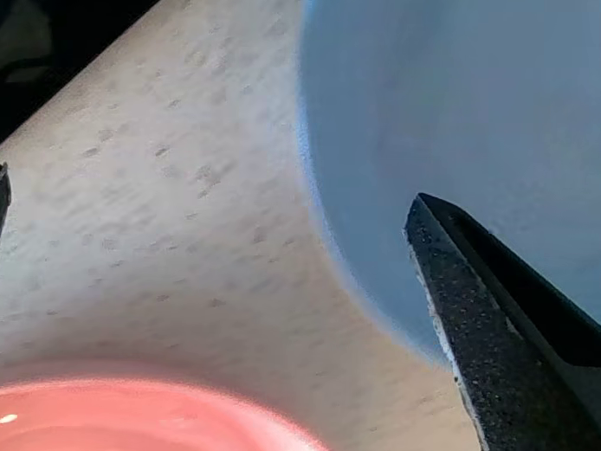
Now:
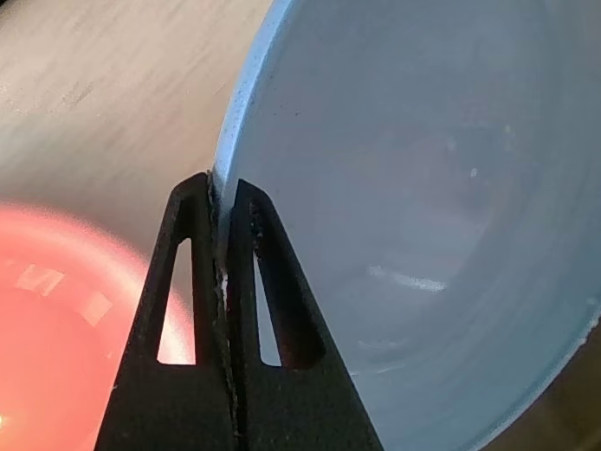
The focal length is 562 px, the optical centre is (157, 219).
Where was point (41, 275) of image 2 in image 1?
[147, 406]
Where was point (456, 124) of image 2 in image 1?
out of view
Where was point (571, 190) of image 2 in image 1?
out of view
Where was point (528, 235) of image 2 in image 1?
out of view
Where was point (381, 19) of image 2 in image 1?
out of view
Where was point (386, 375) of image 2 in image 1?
out of view
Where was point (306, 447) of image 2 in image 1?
on the gripper
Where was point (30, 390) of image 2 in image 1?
out of view
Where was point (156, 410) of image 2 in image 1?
on the gripper
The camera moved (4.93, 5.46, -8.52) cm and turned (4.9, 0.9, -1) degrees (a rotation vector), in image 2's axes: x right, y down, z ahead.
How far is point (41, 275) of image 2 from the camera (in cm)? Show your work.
Same point in image 1: (147, 406)
Lens distortion: small
Without the rotation = (147, 406) rotated by (-4.9, -0.9, 1) degrees = (134, 461)
Parallax in y = 461 - 275 = 186 px
Pixels from centre = 461 - 219 = 242 px
Depth = (focal length · move down - pixels from centre · move ahead) / parallax = (562 · 5.46 - 242 · (-8.52)) / 186 = (3068.52 - (-2061.84)) / 186 = 5130.36 / 186 = 27.6 cm
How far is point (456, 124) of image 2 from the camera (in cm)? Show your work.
Same point in image 1: out of view, so can't triangulate
Depth ≈ 18.1 cm
